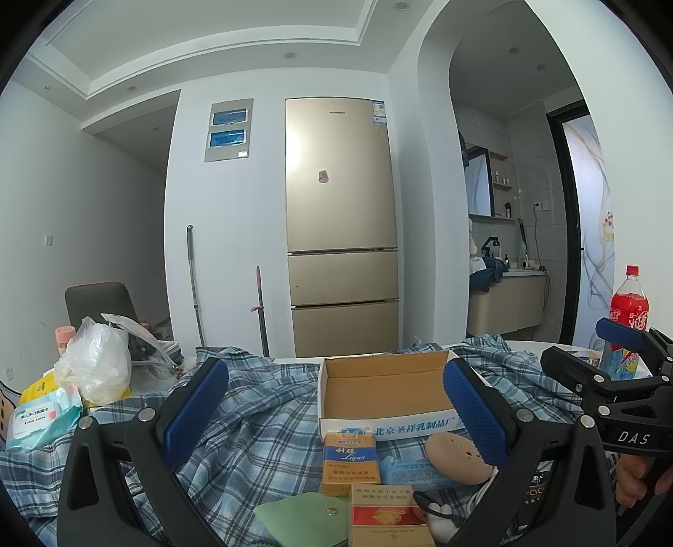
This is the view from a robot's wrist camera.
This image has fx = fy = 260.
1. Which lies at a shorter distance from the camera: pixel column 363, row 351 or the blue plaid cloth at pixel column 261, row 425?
The blue plaid cloth at pixel column 261, row 425, by the look of it.
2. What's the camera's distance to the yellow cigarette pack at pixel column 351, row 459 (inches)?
Estimated at 8.5 inches.
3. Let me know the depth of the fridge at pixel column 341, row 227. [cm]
It's roughly 118.3 centimetres from the lens.
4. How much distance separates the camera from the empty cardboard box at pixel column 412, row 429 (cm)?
Depth: 26.7 centimetres.
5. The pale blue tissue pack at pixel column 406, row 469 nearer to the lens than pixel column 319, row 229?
Yep.
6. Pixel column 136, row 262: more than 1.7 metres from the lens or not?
Yep.
